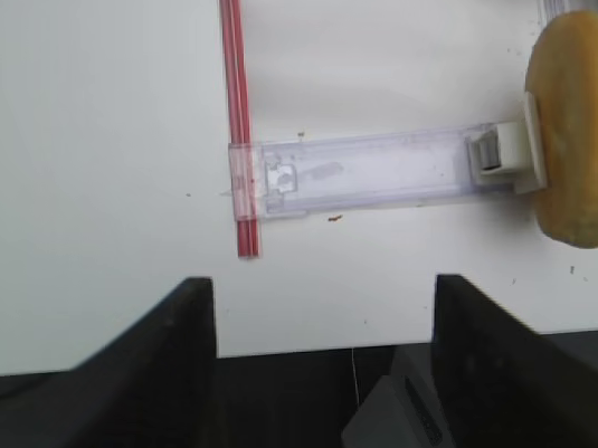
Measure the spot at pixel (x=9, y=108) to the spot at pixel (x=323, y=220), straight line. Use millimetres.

171 mm

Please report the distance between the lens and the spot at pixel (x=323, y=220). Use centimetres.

27.7 cm

